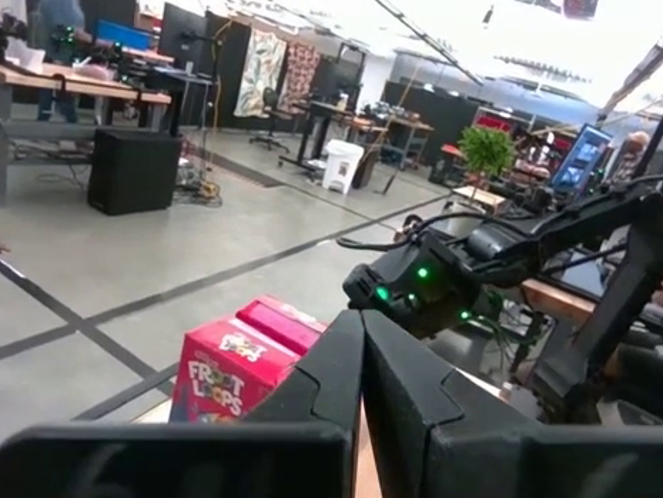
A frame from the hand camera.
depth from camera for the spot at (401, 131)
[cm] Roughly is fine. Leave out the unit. 575
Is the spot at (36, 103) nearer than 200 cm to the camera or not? no
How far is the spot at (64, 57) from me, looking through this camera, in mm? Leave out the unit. 3190
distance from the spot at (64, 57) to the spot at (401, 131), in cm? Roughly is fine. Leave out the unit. 375
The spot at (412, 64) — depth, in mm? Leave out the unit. 5385
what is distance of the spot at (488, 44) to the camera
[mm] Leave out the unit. 5026
